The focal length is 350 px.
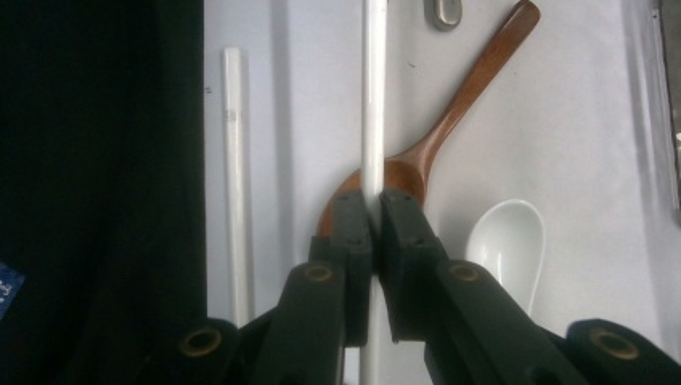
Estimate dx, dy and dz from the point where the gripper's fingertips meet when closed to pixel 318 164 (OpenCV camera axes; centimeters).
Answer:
(-1.9, -2.0, 5.3)

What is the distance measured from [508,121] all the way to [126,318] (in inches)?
9.19

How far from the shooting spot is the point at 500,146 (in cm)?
18.4

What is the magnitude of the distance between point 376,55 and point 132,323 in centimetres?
19.4

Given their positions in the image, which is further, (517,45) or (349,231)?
(517,45)

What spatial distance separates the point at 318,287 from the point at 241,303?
10.4 cm

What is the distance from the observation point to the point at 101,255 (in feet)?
0.592

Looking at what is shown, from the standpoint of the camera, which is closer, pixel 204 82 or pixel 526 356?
pixel 526 356

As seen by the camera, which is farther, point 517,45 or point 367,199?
point 517,45

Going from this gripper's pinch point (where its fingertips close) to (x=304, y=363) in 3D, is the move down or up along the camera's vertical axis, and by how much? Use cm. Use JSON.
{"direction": "down", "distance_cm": 1.7}

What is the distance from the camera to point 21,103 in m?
0.164

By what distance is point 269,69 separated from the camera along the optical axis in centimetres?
16.4

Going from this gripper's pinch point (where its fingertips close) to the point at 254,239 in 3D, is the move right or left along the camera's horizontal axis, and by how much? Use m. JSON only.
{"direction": "left", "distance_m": 0.047}

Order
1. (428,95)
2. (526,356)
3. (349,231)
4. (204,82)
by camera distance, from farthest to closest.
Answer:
(428,95)
(204,82)
(349,231)
(526,356)

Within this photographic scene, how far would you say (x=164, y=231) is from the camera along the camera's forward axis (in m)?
0.189

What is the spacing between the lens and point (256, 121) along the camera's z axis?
6.36 inches

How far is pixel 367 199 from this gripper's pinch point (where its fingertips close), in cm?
2.1

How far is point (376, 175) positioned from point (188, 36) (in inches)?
5.26

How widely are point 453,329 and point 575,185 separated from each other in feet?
0.575

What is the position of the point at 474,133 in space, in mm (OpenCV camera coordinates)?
(70, -31, 182)

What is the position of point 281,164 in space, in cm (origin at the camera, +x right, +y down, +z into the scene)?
(-2.7, -1.3, 16.2)

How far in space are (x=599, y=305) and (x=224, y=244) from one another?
0.199 meters

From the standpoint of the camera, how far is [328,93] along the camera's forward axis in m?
0.169

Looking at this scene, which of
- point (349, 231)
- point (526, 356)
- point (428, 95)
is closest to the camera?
point (526, 356)

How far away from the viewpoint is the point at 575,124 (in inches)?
7.66

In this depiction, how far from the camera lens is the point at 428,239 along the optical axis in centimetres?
7.3

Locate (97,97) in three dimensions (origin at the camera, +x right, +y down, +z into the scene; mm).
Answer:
(-120, -47, 172)
